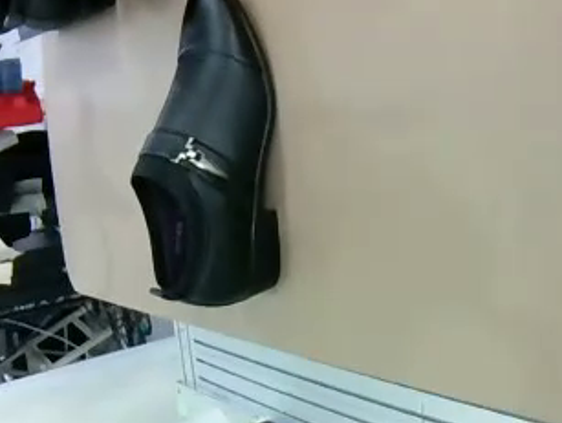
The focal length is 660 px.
pixel (66, 162) observed depth (centimetres):
95.4
pixel (465, 21) distance to camera (centimetres):
38.1
camera depth of pixel (469, 314) (centimetres):
40.7
sensor-to-pixel (187, 253) distance (centimetres):
52.3
